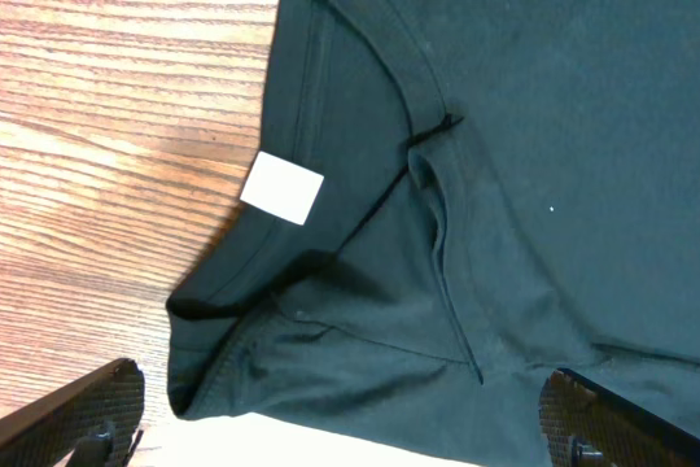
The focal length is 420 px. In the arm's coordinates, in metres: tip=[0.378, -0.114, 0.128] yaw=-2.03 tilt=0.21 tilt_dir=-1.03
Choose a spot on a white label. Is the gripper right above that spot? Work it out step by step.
White label: pixel (281, 187)
Going straight down, the gripper lands at: (315, 226)
Gap right in the picture ≈ -0.017 m
Gap up in the picture ≈ 0.022 m
Picture right, in the arm's axes = (cos(yaw), sin(yaw)) = (cos(-2.03), sin(-2.03)) = (-0.443, -0.896)
Picture up, in the arm's axes = (-sin(yaw), cos(yaw)) = (0.896, -0.443)
Move = gap right × picture right + gap up × picture up = -0.017 × (-0.443, -0.896) + 0.022 × (0.896, -0.443) = (0.027, 0.005) m
New position = tip + move = (0.378, -0.114) + (0.027, 0.005) = (0.405, -0.109) m
Distance to move = √(0.027² + 0.005²) = 0.027 m
Lined up (within 0.02 m)? 0.027 ≥ 0.02, so no
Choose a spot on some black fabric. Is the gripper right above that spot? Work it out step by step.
Black fabric: pixel (523, 244)
Going straight down, the gripper lands at: (315, 226)
Gap right in the picture ≈ 0.116 m
Gap up in the picture ≈ -0.012 m
Picture right, in the arm's axes = (cos(yaw), sin(yaw)) = (cos(-2.03), sin(-2.03)) = (-0.443, -0.896)
Picture up, in the arm's axes = (-sin(yaw), cos(yaw)) = (0.896, -0.443)
Move = gap right × picture right + gap up × picture up = 0.116 × (-0.443, -0.896) + (-0.012) × (0.896, -0.443) = (-0.062, -0.099) m
New position = tip + move = (0.378, -0.114) + (-0.062, -0.099) = (0.316, -0.213) m
Distance to move = √((-0.062)² + (-0.099)²) = 0.117 m
Lined up (within 0.02 m)? 0.117 ≥ 0.02, so no
